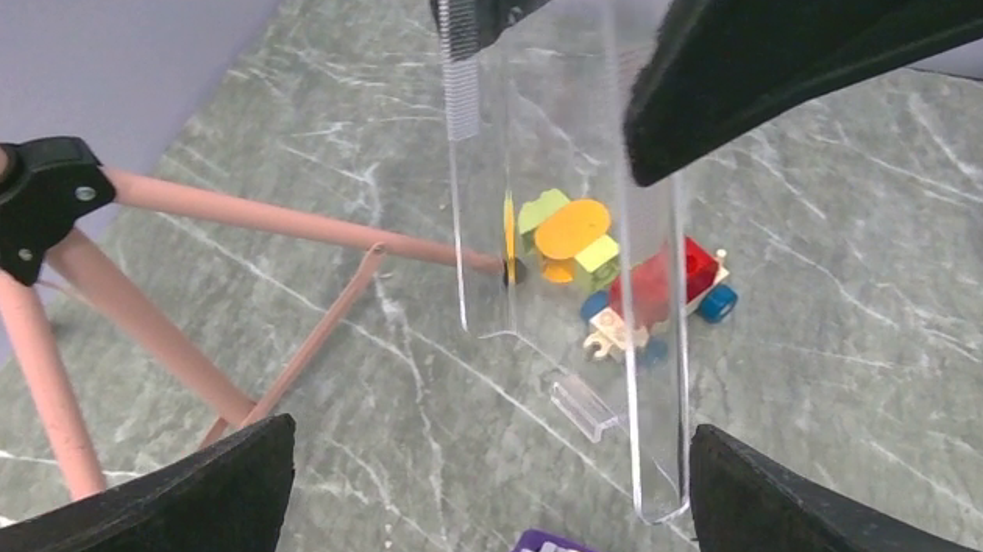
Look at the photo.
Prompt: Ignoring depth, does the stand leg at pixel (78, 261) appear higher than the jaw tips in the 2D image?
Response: Yes.

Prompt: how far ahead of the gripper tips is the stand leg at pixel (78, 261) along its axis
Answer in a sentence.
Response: Counting only the direction the gripper points, the stand leg at pixel (78, 261) is ahead of the jaw tips by 120 mm.

